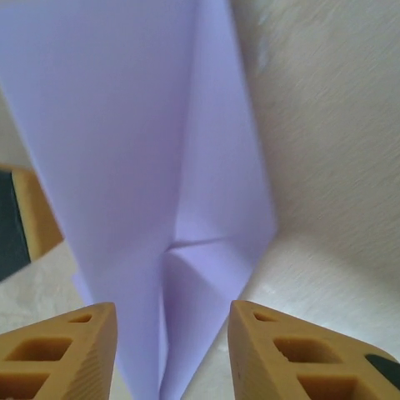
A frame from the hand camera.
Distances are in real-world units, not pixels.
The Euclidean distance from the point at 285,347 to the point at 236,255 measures 5.9 cm.
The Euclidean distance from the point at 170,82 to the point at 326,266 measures 8.8 cm.
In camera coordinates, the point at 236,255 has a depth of 13.2 cm.
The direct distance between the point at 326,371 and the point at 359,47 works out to 9.3 cm.
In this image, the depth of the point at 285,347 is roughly 7.4 cm.
